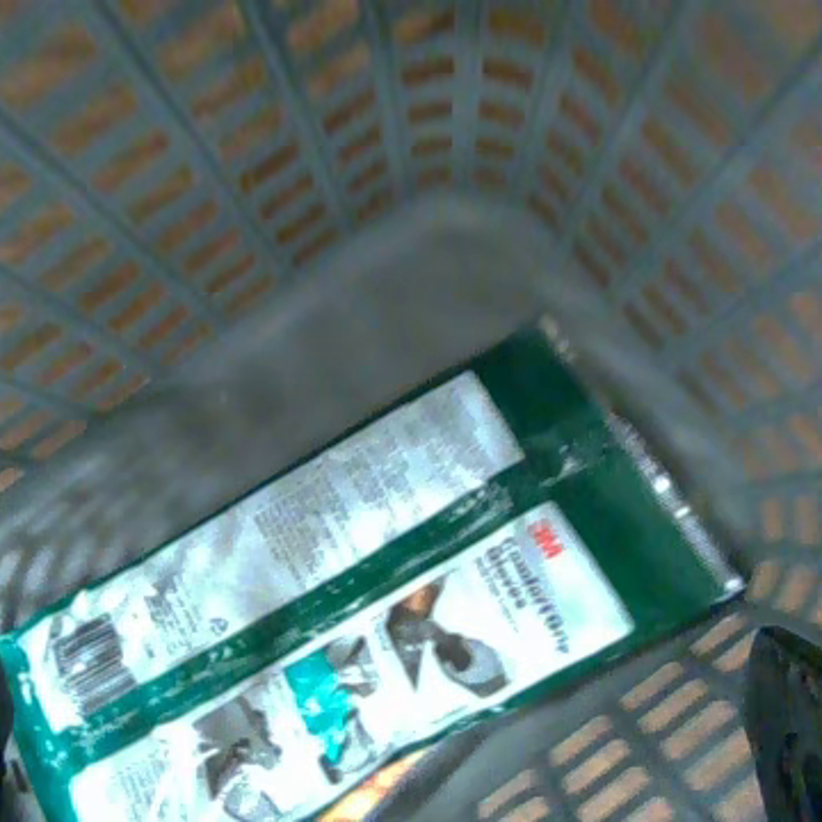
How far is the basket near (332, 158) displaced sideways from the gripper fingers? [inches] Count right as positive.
-0.7

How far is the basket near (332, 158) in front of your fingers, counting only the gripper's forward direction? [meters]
0.222

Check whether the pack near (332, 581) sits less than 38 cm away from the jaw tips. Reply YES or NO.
YES.

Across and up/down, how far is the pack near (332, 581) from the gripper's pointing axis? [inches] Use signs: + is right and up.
(-0.9, -5.5)

